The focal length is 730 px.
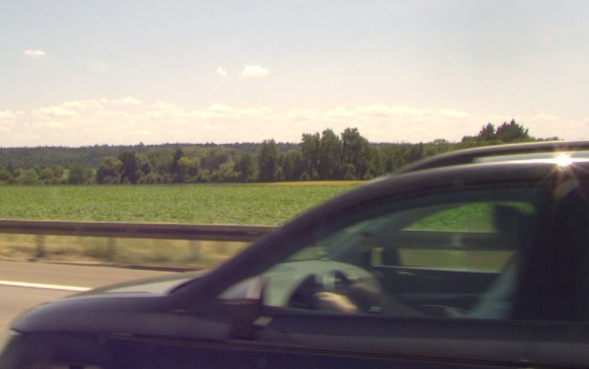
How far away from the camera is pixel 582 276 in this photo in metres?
2.17

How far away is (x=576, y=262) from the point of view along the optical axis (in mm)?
2187

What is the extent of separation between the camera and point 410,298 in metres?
2.82

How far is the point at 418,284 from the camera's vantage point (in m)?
3.29

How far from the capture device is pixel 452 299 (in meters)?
2.92

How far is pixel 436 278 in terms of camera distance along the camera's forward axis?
11.6 ft

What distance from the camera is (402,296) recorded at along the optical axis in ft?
9.37

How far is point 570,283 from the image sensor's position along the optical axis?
2.19 metres

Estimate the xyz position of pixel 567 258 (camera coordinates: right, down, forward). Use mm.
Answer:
(757, 201, 2253)

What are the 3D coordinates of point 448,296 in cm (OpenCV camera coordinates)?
(56, 40, 290)

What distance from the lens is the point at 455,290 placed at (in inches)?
128
